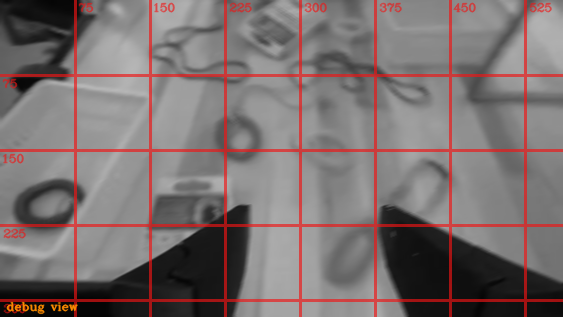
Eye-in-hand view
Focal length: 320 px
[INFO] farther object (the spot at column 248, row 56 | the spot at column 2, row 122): the spot at column 248, row 56
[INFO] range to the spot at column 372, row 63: 0.403 metres
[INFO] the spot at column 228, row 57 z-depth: 0.413 metres
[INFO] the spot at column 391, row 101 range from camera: 0.363 metres
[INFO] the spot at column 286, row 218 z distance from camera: 0.274 metres
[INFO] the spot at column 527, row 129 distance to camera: 0.337 metres
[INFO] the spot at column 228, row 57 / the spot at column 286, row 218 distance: 0.240 metres
